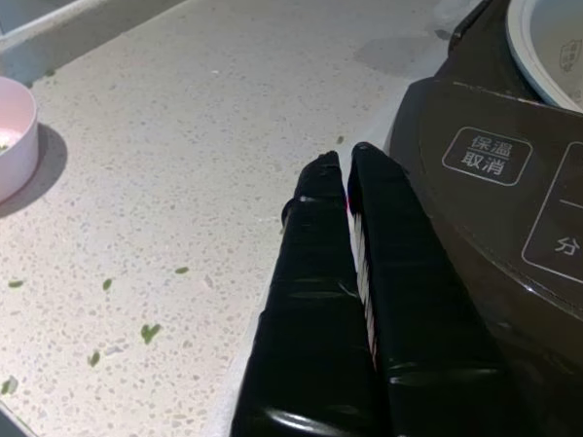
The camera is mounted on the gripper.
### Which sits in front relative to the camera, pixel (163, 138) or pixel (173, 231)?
Pixel (173, 231).

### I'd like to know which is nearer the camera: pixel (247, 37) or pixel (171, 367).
Pixel (171, 367).

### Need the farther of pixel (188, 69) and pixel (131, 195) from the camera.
Pixel (188, 69).

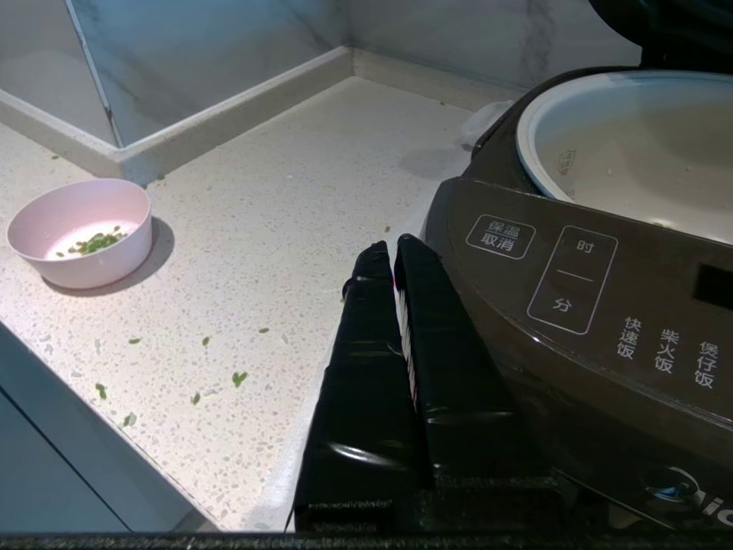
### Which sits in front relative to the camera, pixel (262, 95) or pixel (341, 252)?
Pixel (341, 252).

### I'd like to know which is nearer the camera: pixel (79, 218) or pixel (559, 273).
Pixel (559, 273).

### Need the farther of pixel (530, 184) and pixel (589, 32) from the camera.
Pixel (589, 32).

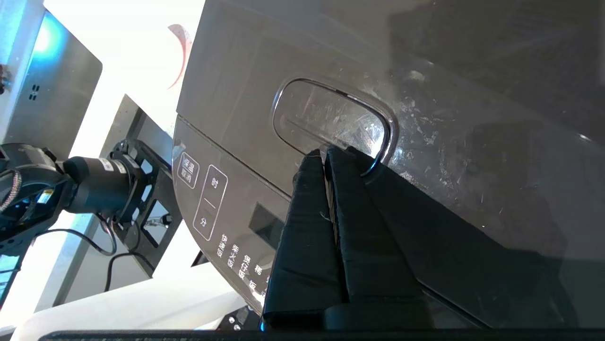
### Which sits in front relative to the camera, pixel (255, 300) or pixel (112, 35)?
Pixel (255, 300).

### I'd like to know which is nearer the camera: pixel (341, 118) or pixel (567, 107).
Pixel (567, 107).

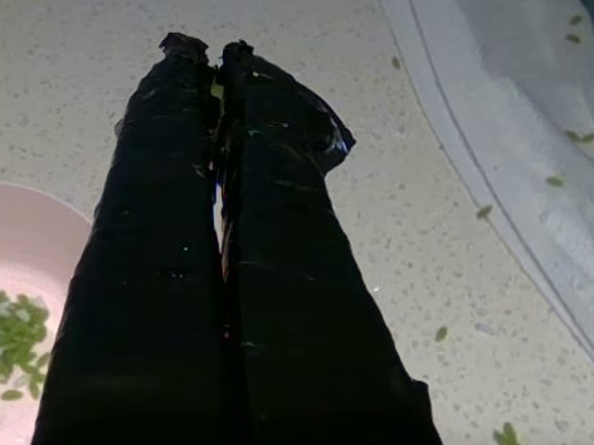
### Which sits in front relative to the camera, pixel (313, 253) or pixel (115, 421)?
Pixel (115, 421).

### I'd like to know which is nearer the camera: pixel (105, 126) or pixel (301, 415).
Pixel (301, 415).

